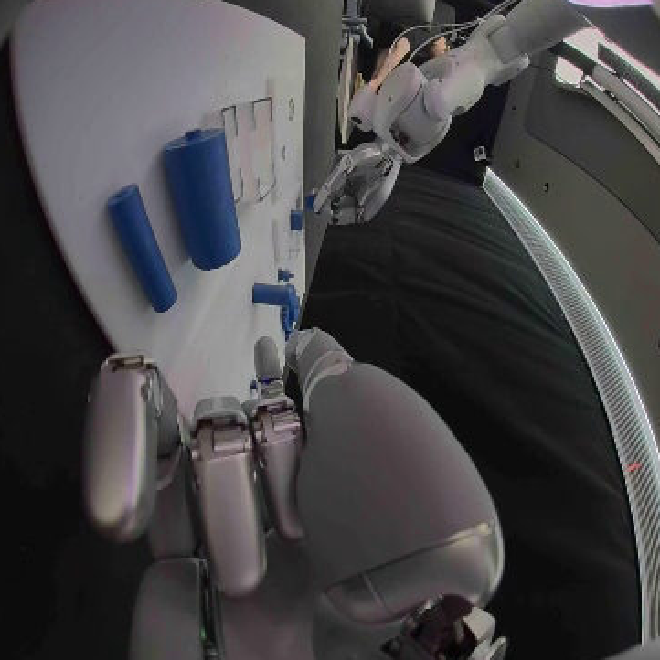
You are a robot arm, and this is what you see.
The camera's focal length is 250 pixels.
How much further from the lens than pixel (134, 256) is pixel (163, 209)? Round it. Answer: About 2 centimeters further away.
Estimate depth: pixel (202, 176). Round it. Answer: Close to 10 centimeters.
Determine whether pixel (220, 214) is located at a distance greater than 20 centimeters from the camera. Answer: Nope
